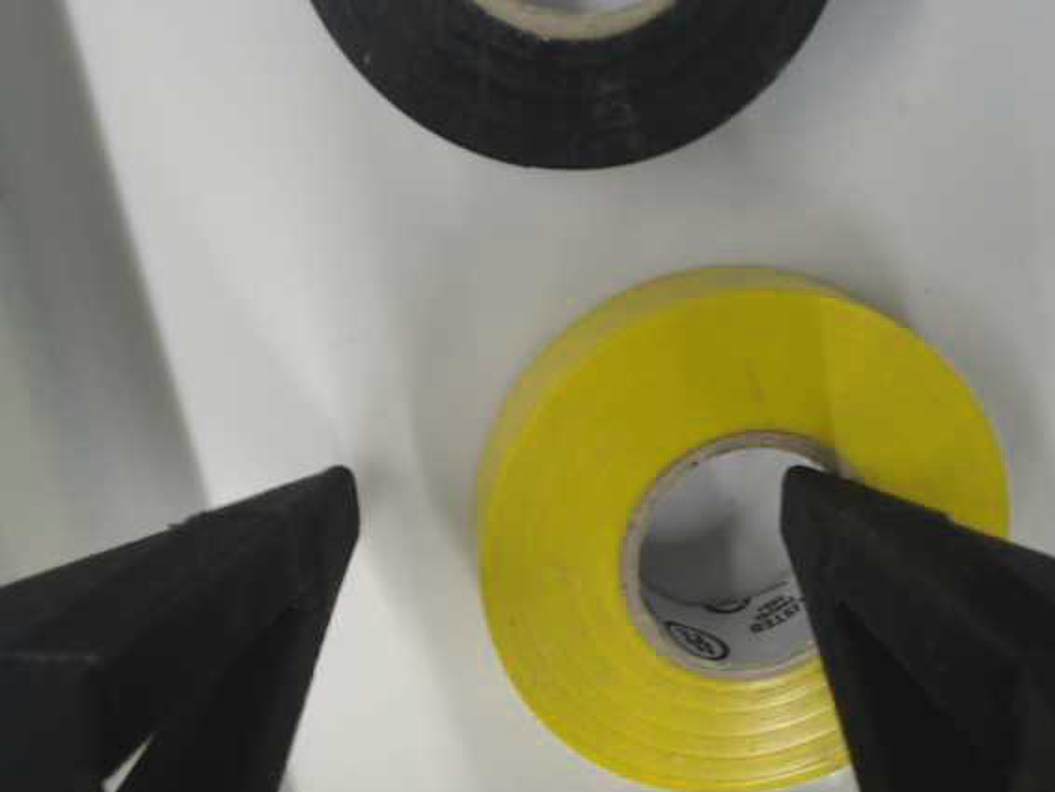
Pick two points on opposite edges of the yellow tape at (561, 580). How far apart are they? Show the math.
Actual size ≈ 7.2 cm
Edges: (564, 741), (866, 308)
Apparent size = sqrt((866 - 564)^2 + (741 - 308)^2) = 528 px
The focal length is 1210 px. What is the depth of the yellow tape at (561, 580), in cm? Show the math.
Distance from the camera = focal length * actual size / apparent size = 1210 * 7.2 / 528 = 16.5 cm
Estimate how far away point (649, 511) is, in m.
0.160
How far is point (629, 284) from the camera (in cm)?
16.8
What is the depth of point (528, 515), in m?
0.159
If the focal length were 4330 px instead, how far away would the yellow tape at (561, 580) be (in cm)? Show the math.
Distance from the camera = focal length * actual size / apparent size = 4330 * 7.2 / 528 = 59.0 cm
